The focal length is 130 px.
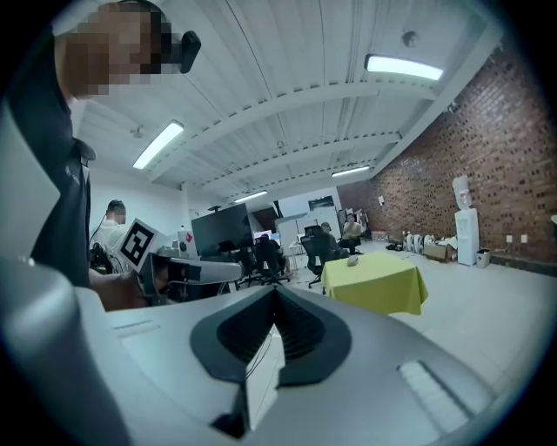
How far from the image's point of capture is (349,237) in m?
3.173

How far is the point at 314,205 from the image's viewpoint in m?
5.491

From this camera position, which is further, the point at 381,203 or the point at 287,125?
the point at 381,203

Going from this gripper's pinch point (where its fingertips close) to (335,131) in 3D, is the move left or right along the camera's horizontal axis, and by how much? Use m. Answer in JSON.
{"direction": "right", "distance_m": 1.190}

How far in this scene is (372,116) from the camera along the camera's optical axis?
1804 millimetres

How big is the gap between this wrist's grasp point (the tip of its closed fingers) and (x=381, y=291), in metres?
0.943

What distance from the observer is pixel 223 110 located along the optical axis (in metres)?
1.422

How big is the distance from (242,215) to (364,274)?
1.754 metres

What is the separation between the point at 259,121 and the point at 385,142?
9.704ft

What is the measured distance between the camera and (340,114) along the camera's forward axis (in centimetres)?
180.7

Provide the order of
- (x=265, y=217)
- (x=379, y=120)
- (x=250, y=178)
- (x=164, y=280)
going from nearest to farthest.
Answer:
(x=164, y=280) < (x=379, y=120) < (x=250, y=178) < (x=265, y=217)

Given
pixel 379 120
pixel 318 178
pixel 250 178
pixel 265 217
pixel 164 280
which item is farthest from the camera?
pixel 265 217

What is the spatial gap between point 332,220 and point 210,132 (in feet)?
16.823

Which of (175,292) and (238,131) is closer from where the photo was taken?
(175,292)

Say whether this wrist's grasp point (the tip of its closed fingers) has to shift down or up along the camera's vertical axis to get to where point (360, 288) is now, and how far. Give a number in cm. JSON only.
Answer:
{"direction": "down", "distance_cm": 36.5}

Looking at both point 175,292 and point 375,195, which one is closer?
point 175,292

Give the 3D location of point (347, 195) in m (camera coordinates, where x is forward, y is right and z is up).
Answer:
(5.775, 3.303, 1.236)

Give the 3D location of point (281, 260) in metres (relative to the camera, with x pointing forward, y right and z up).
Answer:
(2.696, 0.074, -0.823)

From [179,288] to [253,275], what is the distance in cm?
327.9

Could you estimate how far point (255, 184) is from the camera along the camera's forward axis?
435.7cm

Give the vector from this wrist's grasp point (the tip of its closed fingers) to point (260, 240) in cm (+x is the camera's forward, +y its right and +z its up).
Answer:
(248.0, -33.8, -32.9)

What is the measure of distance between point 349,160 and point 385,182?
1.388 meters

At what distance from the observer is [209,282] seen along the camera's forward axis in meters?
0.158

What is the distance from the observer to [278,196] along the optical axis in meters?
4.875

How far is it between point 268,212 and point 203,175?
321.7cm

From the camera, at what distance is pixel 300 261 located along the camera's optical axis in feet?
13.379

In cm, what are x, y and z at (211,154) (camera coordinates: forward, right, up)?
(232.7, -132.7, 134.7)
